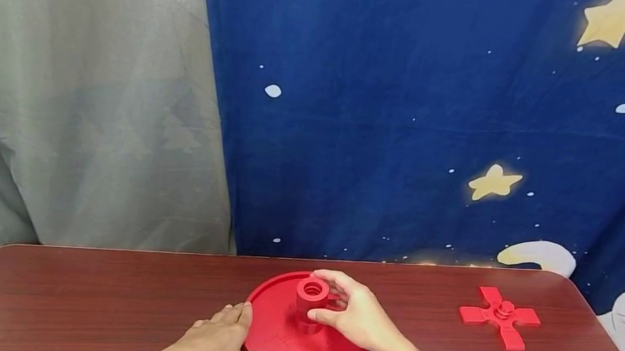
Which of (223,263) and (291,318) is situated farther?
(223,263)

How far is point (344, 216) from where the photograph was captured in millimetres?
614

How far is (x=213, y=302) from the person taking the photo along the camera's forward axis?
573 mm

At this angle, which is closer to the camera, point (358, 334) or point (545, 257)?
point (358, 334)

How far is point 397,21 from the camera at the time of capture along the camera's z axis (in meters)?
0.436

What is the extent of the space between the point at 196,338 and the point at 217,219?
0.712 ft

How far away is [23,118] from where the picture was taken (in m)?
0.523

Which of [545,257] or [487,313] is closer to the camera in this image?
[487,313]

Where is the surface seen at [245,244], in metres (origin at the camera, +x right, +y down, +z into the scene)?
(-0.111, 0.128, 0.650)

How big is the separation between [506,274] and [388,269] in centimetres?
22.8

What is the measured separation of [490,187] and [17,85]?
627mm

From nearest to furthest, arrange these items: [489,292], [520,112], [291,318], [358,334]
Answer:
[358,334]
[520,112]
[291,318]
[489,292]

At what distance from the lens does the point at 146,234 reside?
639mm

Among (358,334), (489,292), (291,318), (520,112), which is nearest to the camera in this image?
(358,334)

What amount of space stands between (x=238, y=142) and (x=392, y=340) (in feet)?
1.078

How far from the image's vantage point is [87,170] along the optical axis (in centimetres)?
56.9

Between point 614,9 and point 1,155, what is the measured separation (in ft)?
2.763

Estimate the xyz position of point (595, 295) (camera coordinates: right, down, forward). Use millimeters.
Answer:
(499, 233, 652)

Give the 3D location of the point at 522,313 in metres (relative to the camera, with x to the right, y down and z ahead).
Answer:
(0.336, 0.245, 0.593)

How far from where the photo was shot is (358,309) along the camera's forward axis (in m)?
0.446

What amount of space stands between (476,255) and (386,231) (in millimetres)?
189

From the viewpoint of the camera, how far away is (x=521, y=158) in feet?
1.810

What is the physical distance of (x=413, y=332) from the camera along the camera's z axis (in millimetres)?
555
